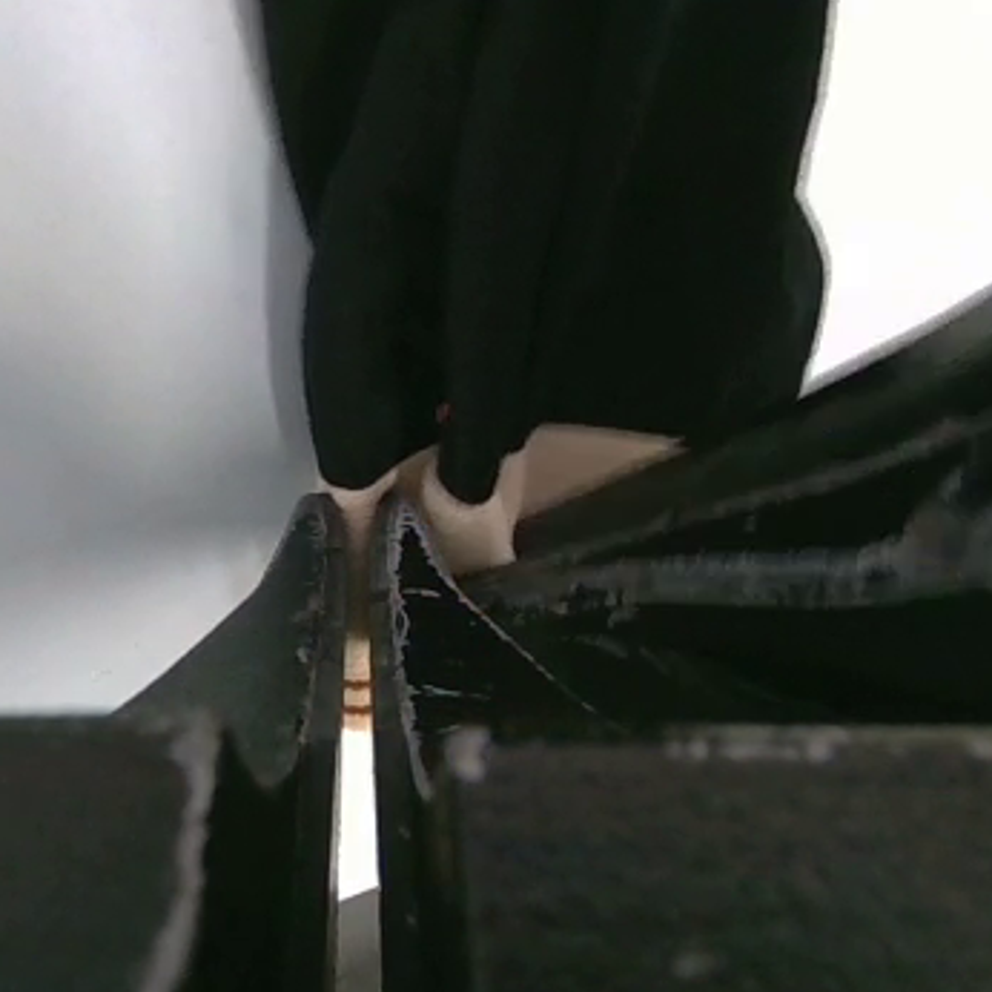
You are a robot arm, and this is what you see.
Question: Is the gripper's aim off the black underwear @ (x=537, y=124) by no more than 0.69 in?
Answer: No

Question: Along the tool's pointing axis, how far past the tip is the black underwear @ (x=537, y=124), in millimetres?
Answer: 34 mm

